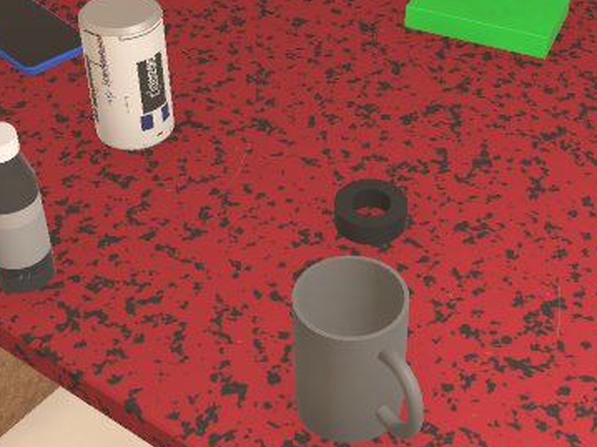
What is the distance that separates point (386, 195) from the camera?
2.796 feet

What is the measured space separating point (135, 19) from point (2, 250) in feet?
0.696

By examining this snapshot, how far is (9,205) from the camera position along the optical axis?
0.751 meters

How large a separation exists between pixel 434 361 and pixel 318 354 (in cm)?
12.7

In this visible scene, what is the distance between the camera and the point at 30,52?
103.1cm

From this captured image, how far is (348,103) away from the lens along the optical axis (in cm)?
97.6

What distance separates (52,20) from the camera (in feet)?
3.520

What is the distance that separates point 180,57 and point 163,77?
14.2 centimetres

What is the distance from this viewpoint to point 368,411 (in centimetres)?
68.2

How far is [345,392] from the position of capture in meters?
0.667

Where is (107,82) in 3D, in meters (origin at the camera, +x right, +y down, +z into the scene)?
(-0.154, -0.115, 0.880)

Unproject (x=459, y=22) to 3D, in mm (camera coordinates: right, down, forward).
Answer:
(158, -197, 1041)

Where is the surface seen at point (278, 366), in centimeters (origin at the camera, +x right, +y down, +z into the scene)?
(-1.3, 9.7, 74.9)

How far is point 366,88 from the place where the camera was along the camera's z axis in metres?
0.993

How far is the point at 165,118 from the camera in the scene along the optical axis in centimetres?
92.3
